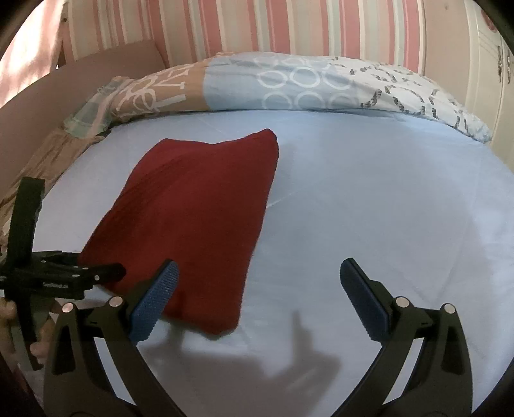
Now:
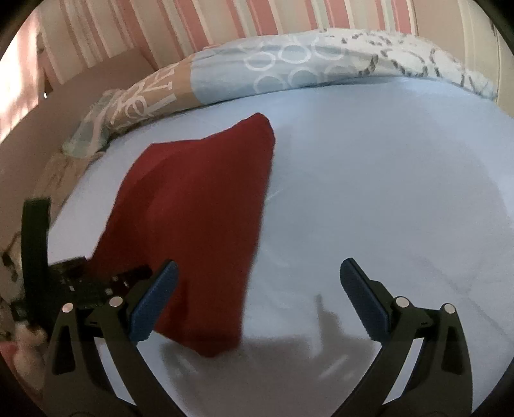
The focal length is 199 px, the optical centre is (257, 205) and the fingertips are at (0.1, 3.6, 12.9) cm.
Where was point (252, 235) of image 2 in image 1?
[252, 236]
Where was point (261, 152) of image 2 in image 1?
[267, 164]
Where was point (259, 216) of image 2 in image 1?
[260, 220]
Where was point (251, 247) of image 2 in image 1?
[251, 246]
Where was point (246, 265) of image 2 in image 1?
[245, 261]
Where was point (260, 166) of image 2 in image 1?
[265, 177]
